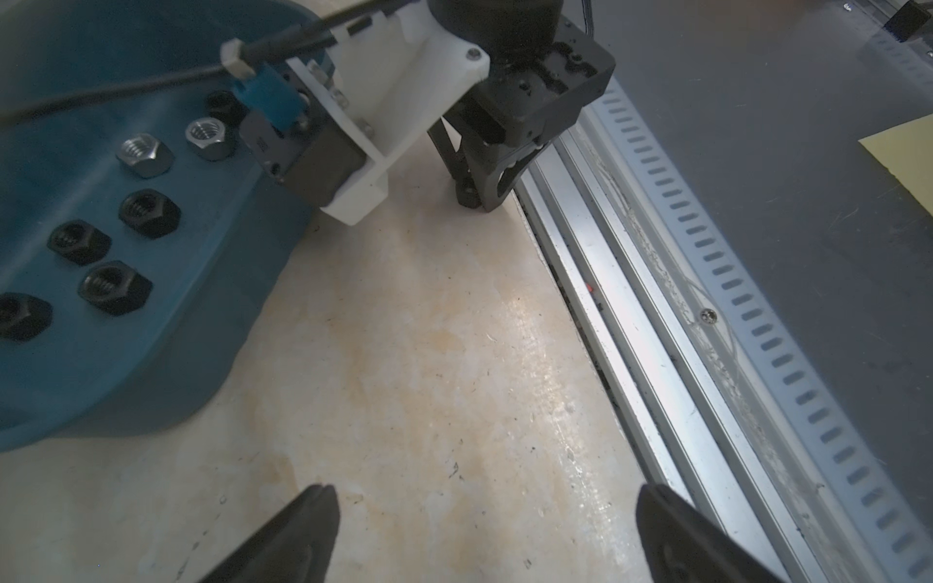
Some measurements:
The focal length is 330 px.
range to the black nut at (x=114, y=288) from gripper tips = 22.1 centimetres
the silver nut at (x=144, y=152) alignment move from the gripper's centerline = Left by 21.2 centimetres, then up by 7.7 centimetres
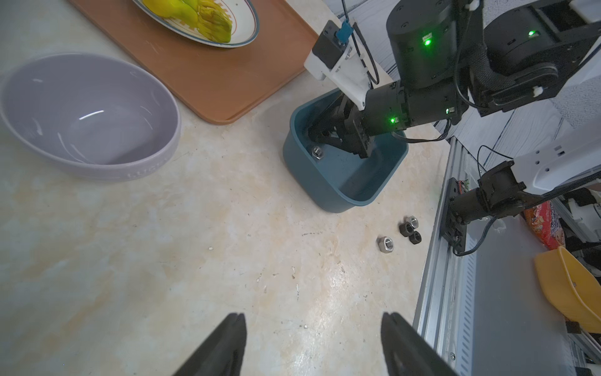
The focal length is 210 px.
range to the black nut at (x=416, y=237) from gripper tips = 37.2 centimetres
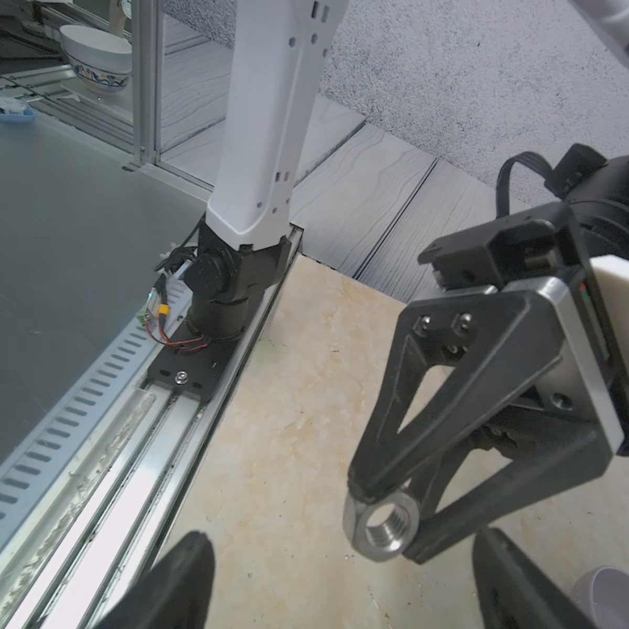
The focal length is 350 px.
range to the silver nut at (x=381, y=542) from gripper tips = 3.5 centimetres
